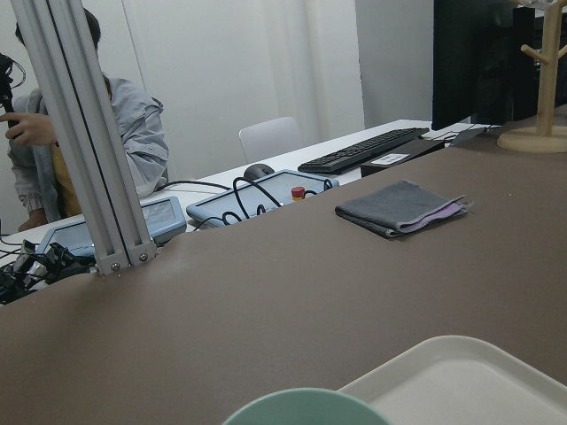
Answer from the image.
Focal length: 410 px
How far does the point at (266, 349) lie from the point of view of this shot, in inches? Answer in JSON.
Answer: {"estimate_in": 12.8}
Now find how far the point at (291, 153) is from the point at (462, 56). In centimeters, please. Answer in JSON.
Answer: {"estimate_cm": 69.4}
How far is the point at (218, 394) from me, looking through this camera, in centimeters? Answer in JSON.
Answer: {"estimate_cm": 28.8}
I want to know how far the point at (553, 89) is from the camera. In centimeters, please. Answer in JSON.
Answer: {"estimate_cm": 68.3}
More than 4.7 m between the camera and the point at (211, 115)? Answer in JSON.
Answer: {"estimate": false}
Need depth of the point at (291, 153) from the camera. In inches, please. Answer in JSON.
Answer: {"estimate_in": 55.5}
